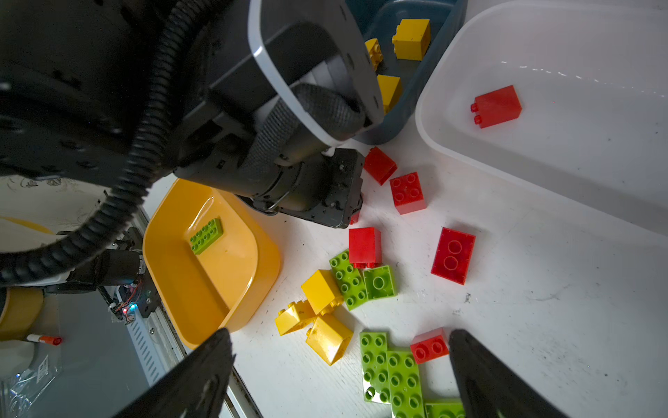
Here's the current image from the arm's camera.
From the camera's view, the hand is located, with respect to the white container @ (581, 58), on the left.
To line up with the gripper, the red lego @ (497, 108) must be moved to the left in this image.
